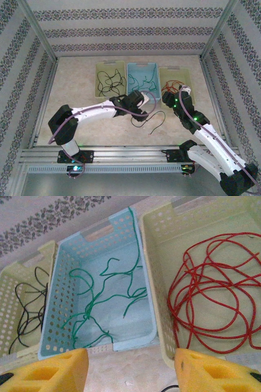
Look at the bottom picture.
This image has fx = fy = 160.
Sideways move to line up with the blue basket located at x=55, y=319, please. Measure in centimetres.

15.0cm left

How much reach is still needed along the approach axis to get level with the blue basket located at x=55, y=319? Measure in centimetres.

19.8cm

